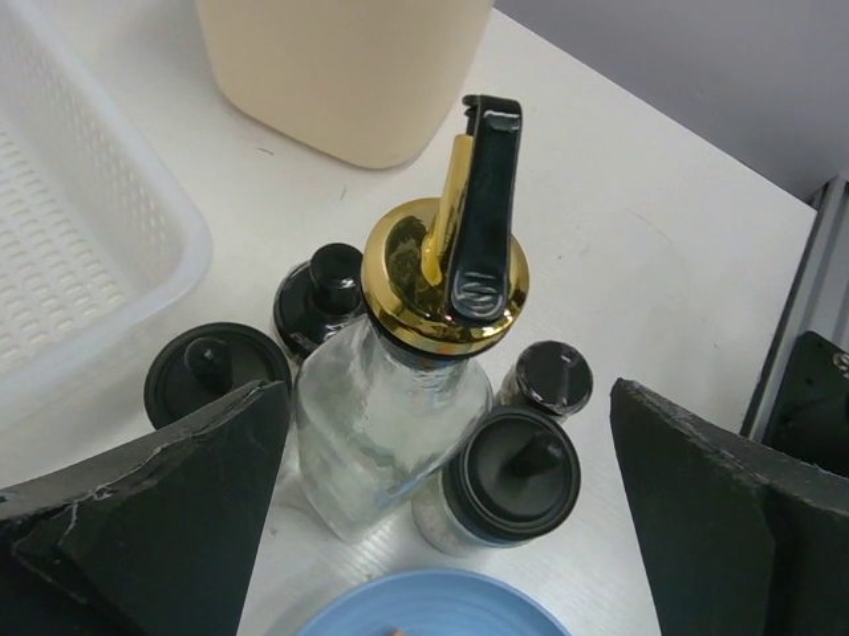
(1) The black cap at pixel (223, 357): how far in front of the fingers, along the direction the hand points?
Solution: About 69 millimeters, forward only.
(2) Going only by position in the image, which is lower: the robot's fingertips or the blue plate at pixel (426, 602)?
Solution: In the image, the blue plate at pixel (426, 602) appears lower than the robot's fingertips.
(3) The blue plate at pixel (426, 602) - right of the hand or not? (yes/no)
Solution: No.
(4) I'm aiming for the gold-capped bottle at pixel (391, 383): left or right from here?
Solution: From what I can see, left.
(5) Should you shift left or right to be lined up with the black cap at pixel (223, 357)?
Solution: Confirmed: left.
